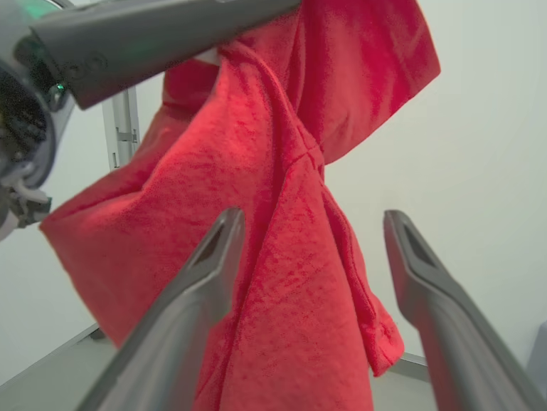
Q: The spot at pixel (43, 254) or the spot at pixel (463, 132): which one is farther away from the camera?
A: The farther one is the spot at pixel (43, 254).
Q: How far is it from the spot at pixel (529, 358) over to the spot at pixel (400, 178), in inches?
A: About 16 inches apart.
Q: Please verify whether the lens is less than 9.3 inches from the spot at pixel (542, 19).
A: no
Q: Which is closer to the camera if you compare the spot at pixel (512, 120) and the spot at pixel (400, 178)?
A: Pretty sure it's the spot at pixel (512, 120).
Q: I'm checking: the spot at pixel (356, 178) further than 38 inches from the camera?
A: no
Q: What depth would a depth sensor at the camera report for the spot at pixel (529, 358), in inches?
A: The camera is 24 inches from the spot at pixel (529, 358).
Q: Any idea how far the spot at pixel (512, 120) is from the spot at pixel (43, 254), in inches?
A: Around 34 inches.
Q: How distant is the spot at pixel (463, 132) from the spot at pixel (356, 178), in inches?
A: Estimated: 8 inches.
